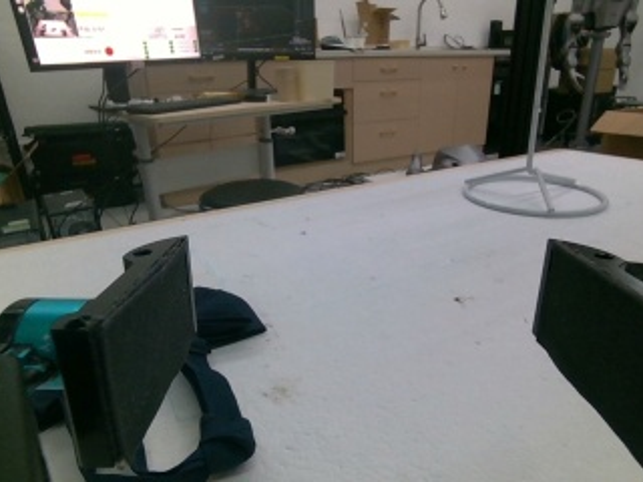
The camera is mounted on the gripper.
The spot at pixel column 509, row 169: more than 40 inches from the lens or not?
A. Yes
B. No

B.

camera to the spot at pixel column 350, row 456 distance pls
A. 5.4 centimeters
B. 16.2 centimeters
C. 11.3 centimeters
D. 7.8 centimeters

B.

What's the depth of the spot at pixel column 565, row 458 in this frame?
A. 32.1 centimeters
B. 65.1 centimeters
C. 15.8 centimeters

C.

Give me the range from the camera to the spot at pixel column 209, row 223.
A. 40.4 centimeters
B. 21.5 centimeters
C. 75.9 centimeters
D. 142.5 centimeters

A.

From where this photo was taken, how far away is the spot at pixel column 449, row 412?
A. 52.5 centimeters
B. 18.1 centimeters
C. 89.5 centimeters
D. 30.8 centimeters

B.

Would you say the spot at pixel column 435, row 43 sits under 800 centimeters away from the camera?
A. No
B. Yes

B.

